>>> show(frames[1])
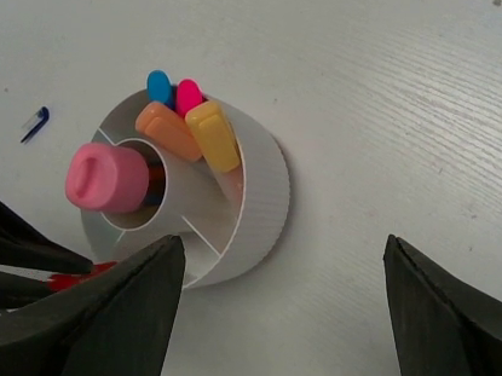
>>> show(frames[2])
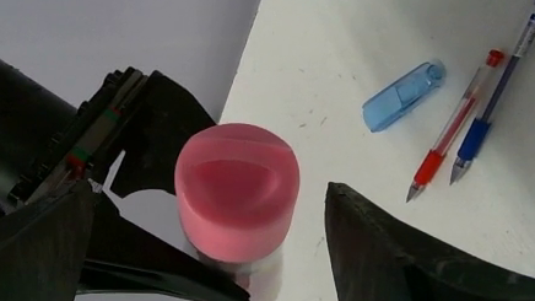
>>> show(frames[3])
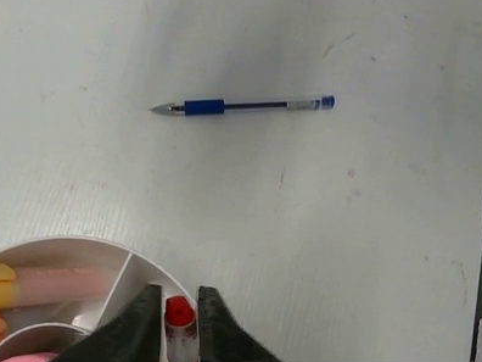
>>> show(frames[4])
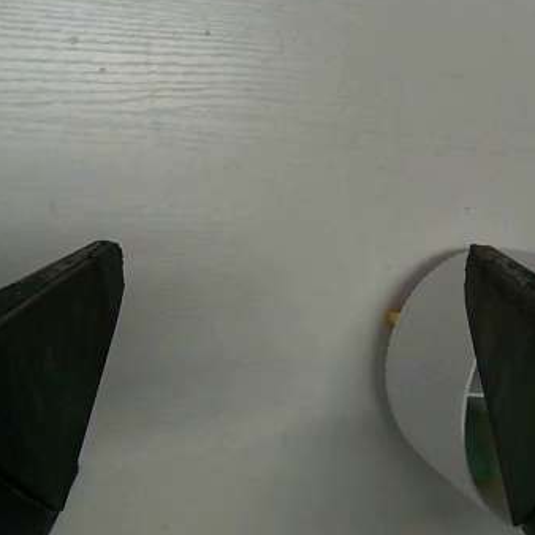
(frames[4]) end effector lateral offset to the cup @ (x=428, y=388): 0.07 m right
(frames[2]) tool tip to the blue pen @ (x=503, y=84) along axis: 0.13 m
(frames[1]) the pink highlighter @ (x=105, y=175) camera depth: 0.28 m
